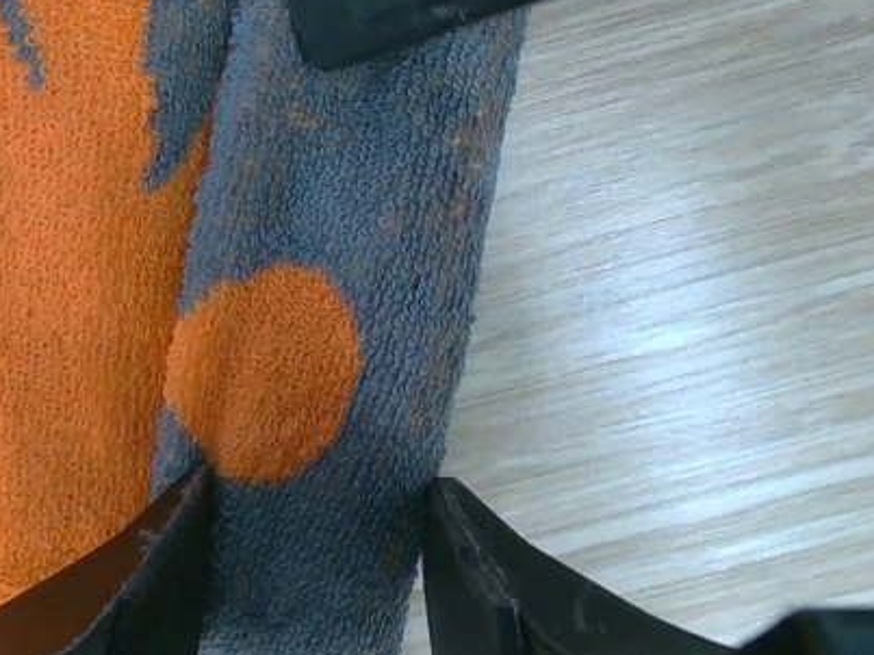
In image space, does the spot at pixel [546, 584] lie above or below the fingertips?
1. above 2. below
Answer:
2. below
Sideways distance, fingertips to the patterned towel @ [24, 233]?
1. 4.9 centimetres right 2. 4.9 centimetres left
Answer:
2. 4.9 centimetres left
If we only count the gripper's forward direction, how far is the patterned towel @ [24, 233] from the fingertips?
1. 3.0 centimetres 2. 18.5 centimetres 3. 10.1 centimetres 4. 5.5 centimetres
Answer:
1. 3.0 centimetres
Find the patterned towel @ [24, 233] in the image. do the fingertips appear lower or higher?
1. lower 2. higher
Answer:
1. lower
